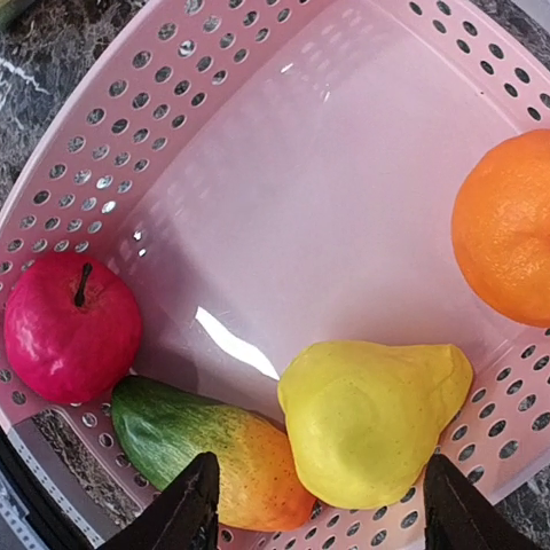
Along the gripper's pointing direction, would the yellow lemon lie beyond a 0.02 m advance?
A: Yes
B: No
A
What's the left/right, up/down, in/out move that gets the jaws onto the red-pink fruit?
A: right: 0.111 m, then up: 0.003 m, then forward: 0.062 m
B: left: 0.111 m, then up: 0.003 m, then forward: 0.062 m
B
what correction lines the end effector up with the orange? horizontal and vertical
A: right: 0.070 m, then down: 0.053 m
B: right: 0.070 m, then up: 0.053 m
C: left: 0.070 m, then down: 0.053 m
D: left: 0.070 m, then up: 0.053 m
B
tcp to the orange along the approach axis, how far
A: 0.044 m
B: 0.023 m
A
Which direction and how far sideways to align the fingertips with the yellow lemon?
Right: 0.017 m.
